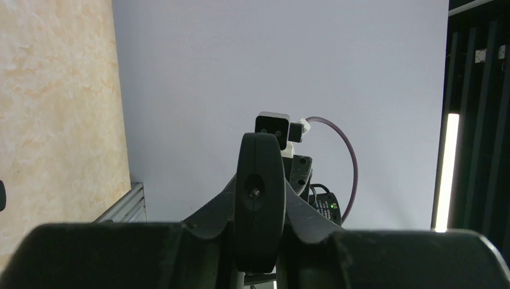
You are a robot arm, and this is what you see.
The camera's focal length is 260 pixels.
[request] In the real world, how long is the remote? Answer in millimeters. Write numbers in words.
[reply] forty-one millimetres
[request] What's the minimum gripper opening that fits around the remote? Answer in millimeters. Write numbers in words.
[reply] fourteen millimetres
